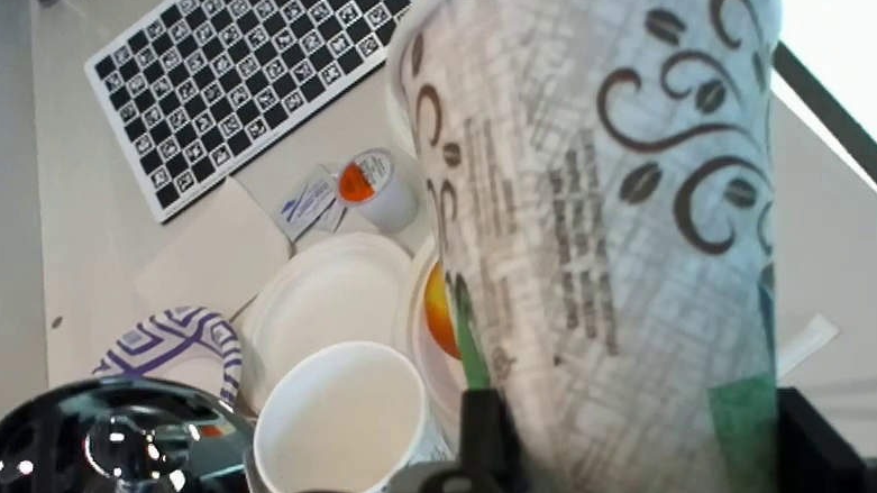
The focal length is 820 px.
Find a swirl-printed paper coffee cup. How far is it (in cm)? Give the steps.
Position in the image: (583, 49)
Edges: (444, 266), (770, 264)
Size in the image = √((770 - 444)² + (266 - 264)²) = 326 px
True size ≈ 6.0 cm
Distance from the camera = focal length · true size / size in the image = 820 · 6.0 / 326 = 15.1 cm
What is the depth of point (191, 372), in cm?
58.8
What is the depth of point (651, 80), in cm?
13.8
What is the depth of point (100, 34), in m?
0.937
